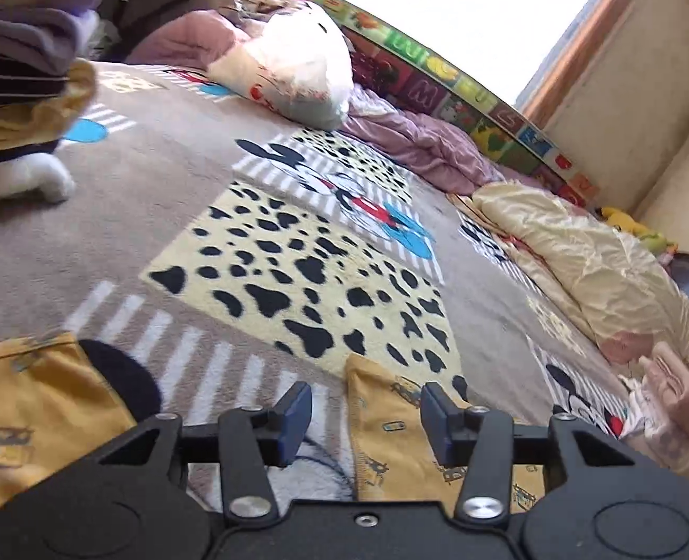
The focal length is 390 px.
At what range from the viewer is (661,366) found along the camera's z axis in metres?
0.477

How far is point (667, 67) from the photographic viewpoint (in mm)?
1207

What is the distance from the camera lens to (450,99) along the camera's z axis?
144.2 cm

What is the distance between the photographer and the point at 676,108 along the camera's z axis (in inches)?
51.20

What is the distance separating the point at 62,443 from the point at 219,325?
0.142 m

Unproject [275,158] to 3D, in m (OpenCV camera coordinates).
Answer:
(-0.115, -0.200, 0.619)

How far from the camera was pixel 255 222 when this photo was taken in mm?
415

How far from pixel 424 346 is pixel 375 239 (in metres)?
0.200

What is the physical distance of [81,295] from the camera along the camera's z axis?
215 mm

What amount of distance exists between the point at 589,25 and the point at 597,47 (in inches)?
4.64

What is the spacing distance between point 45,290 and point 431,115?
5.130 feet

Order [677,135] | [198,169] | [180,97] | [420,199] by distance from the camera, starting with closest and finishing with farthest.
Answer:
[198,169]
[180,97]
[420,199]
[677,135]

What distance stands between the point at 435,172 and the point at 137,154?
3.141ft

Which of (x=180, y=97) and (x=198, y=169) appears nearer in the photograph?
(x=198, y=169)

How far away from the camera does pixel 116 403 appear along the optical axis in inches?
6.64

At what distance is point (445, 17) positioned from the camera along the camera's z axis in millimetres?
1353

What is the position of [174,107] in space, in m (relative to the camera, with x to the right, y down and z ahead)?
(-0.291, -0.295, 0.578)

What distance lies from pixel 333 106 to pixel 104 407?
887 millimetres

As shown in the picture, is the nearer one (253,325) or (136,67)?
(253,325)

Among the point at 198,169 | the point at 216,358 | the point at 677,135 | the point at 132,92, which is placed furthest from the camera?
the point at 677,135

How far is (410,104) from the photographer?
4.854 ft

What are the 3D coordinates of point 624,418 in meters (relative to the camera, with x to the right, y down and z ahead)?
(0.504, 0.244, 0.542)
